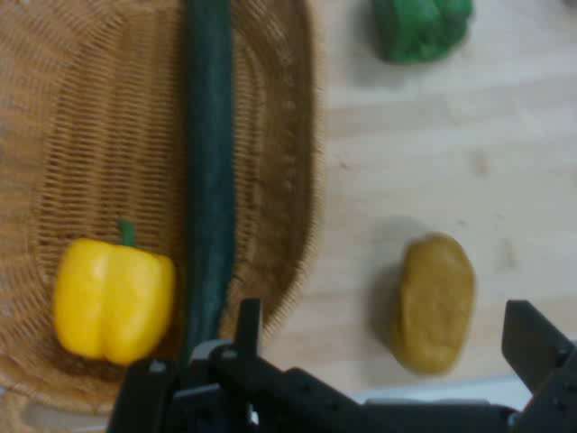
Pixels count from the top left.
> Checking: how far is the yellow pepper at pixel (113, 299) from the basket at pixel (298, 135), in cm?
About 16.6 centimetres
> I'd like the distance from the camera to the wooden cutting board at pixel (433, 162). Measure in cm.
About 42.2 centimetres
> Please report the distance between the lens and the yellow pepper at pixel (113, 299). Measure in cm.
About 34.2 centimetres
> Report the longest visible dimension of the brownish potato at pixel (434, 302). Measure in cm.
About 9.2 centimetres
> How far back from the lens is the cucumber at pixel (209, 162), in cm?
About 37.8 centimetres
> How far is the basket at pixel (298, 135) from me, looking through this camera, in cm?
About 38.6 centimetres
